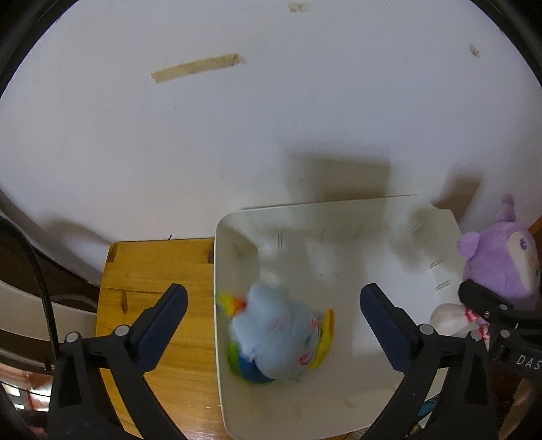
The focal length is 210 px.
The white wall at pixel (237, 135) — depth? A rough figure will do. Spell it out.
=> one hundred eighty-two millimetres
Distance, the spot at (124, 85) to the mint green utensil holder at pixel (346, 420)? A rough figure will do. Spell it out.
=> mint green utensil holder not visible
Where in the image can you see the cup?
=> not in this picture
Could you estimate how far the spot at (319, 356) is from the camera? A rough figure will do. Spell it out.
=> one hundred ninety-six millimetres
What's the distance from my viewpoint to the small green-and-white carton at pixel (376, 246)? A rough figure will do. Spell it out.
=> not in the image
